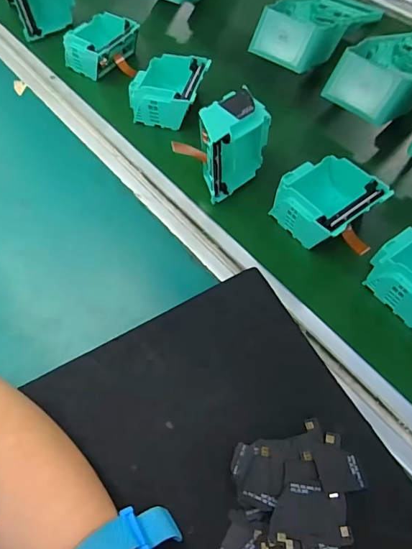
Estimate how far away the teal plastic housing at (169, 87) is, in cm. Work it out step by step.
Edges: (133, 122), (210, 60)
Physical size ≈ 11.0 cm
Size in the image = √((210 − 133)² + (122 − 60)²) = 99 px
Focal length ≈ 400 px
Distance from the camera = focal length × physical size ÷ size in the image = 400 × 11.0 ÷ 99 = 44.4 cm
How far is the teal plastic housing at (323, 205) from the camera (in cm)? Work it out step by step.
Edges: (272, 205), (369, 248)
Physical size ≈ 9.3 cm
Size in the image = √((369 − 272)² + (248 − 205)²) = 106 px
Distance from the camera = focal length × physical size ÷ size in the image = 400 × 9.3 ÷ 106 = 35.1 cm
